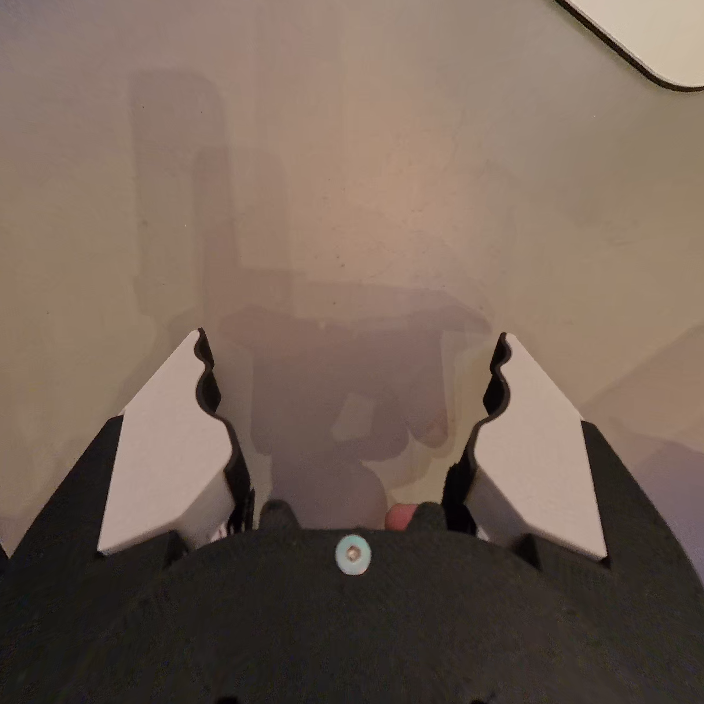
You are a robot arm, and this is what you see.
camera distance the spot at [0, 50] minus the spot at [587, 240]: 2.3cm
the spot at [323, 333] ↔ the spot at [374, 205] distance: 7.5cm
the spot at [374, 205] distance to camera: 16.0cm
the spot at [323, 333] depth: 15.3cm
